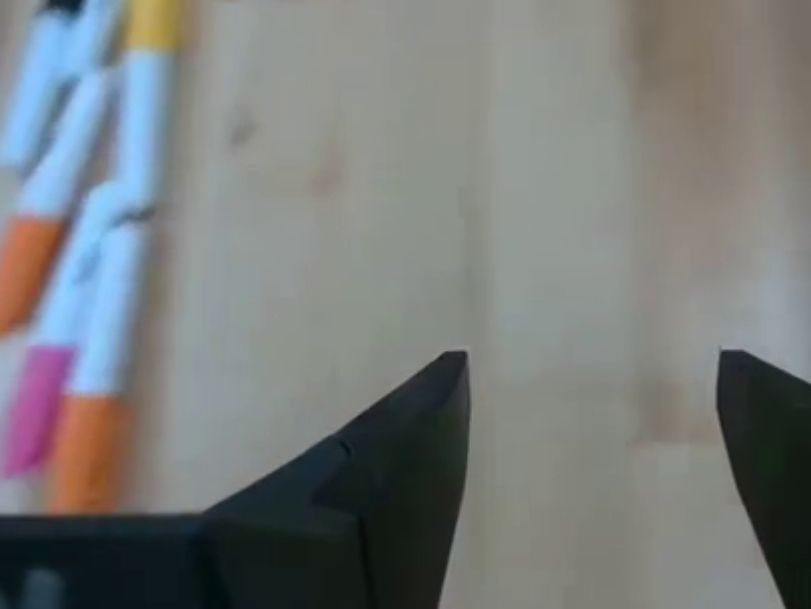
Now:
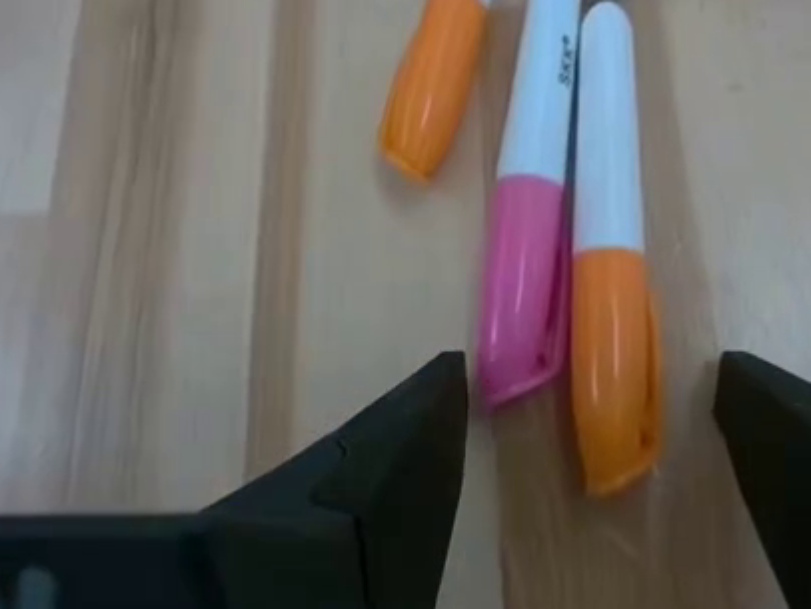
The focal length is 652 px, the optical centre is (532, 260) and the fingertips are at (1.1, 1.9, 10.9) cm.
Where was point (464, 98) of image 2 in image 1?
[33, 283]
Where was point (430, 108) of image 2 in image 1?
[1, 298]
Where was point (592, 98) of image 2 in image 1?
[95, 293]
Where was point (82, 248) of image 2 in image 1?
out of view
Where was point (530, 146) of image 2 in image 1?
[52, 325]
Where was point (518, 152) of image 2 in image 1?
[45, 326]
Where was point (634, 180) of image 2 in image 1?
[105, 347]
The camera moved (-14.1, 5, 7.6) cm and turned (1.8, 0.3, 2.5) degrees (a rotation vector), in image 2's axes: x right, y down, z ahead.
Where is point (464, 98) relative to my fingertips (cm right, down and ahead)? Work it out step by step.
Same point in image 1: (33, 283)
Lens distortion: small
With the camera's turn undone = (33, 283) rotated by (-1.8, -0.3, -2.5) degrees = (28, 326)
Parallax in x = 28 - 464 = -436 px
Pixels from centre = 28 - 532 = -504 px
Depth = (focal length * move right - pixels from centre * move ahead) / parallax = (652 * (-14.1) - (-504) * 7.6) / (-436) = (-9193.2 - (-3830.4)) / (-436) = -5362.8 / (-436) = 12.3 cm
Right of the camera = (x - centre x) * depth / focal length = (464 - 532) * 12.3 / 652 = -1.3 cm
Down from the camera = (y - centre y) * depth / focal length = (98 - 260) * 12.3 / 652 = -3.1 cm
From the fingertips = (right, down, depth) - fingertips = (-1.3, -3.1, 12.3) - (1.1, 1.9, 10.9) = (-2.4, -5.0, 1.4) cm
Would closing now pinch that exact spot? no
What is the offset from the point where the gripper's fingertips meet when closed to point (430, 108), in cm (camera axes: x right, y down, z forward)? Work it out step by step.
Same point in image 1: (1, 298)
Lens distortion: small
With the camera's turn undone = (1, 298) rotated by (-1.8, -0.3, -2.5) degrees = (-4, 342)
Parallax in x = -4 - 430 = -434 px
Pixels from centre = -4 - 532 = -536 px
Depth = (focal length * move right - pixels from centre * move ahead) / parallax = (652 * (-14.1) - (-536) * 7.6) / (-434) = (-9193.2 - (-4073.6)) / (-434) = -5119.6 / (-434) = 11.8 cm
Right of the camera = (x - centre x) * depth / focal length = (430 - 532) * 11.8 / 652 = -1.8 cm
Down from the camera = (y - centre y) * depth / focal length = (108 - 260) * 11.8 / 652 = -2.8 cm
From the fingertips = (right, down, depth) - fingertips = (-1.8, -2.8, 11.8) - (1.1, 1.9, 10.9) = (-2.9, -4.7, 0.9) cm
Would closing now pinch that exact spot? no
